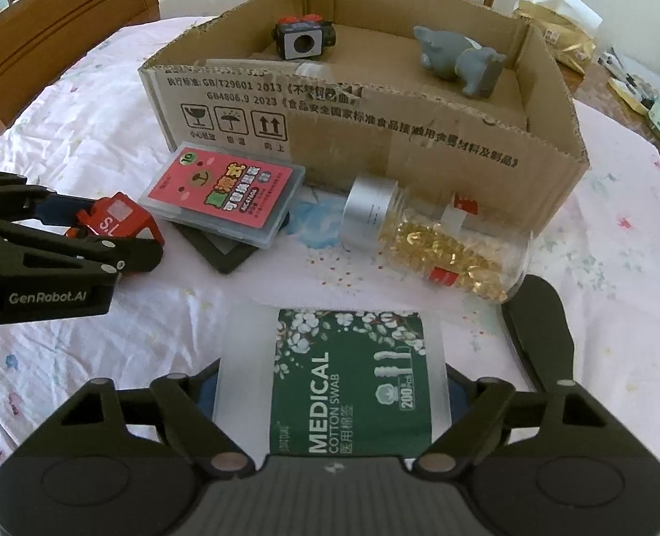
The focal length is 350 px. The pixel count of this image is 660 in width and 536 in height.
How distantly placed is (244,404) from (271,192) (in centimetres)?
11.9

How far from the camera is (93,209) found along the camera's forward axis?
0.559 ft

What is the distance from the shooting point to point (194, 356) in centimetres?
16.1

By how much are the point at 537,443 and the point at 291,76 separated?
16.6 centimetres

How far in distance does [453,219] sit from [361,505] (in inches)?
5.33

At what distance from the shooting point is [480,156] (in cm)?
14.9

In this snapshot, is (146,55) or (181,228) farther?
(146,55)

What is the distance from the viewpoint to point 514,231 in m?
0.155

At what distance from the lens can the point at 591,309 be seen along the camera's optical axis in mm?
177

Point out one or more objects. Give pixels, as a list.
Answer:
- clear cotton swab box (346, 370)

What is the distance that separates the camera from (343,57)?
0.278 m

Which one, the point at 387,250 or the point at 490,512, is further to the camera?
the point at 387,250

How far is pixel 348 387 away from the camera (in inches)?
4.16

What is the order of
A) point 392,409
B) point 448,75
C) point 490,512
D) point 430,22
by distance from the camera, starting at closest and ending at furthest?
point 490,512 → point 392,409 → point 448,75 → point 430,22

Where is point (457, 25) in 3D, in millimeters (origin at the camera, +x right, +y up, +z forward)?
(130, 251, 282)

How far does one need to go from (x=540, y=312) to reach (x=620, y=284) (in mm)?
96

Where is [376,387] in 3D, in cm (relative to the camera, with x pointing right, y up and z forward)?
(1.5, -3.8, 10.6)

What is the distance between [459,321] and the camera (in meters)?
0.173
